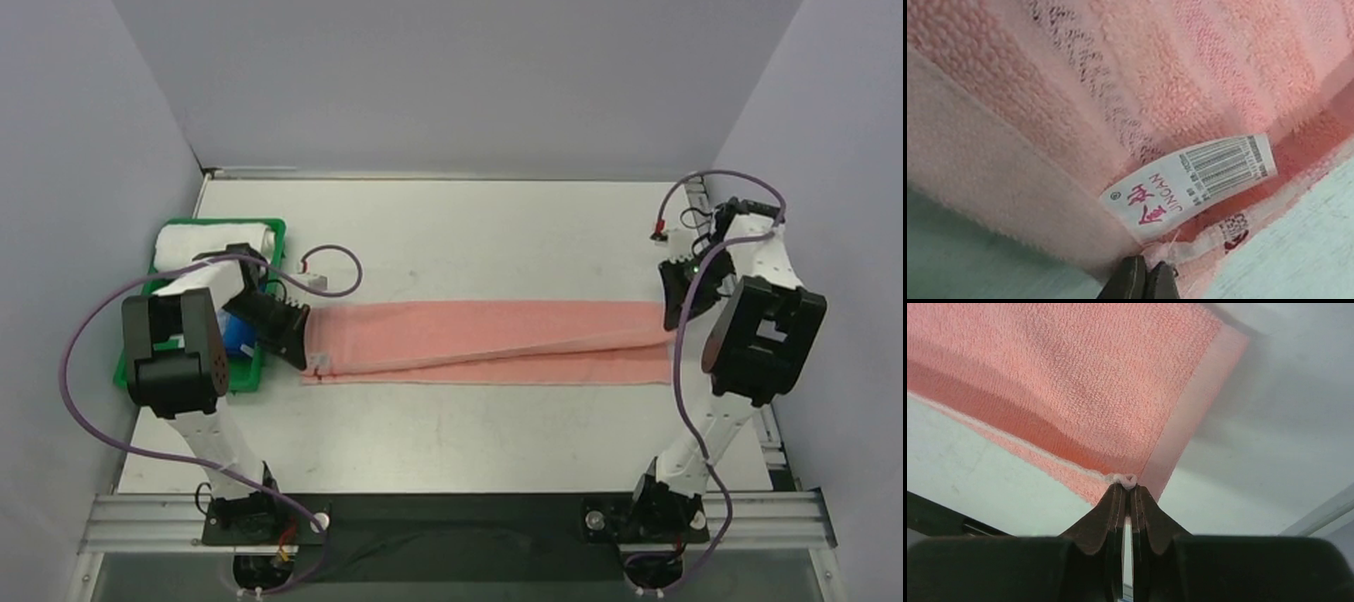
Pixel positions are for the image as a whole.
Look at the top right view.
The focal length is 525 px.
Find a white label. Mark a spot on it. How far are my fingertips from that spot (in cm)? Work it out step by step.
Where the fingertips would meet: pixel (1146, 274), depth ≈ 14.9 cm
White label: pixel (1192, 176), depth ≈ 14.0 cm
Ahead = object depth − fingertip depth = 14.0 − 14.9 = -0.9 cm
Right of the fingertips ≈ 1.3 cm
Down from the fingertips ≈ -2.7 cm
Distance = √(ahead² + right² + down²) = √((-0.9)² + 1.3² + (-2.7)²) = 3.1 cm
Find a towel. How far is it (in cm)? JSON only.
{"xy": [1140, 23], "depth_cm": 11.9}
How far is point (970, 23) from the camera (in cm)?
10.0
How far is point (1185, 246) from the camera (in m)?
0.155
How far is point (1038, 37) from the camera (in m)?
0.109
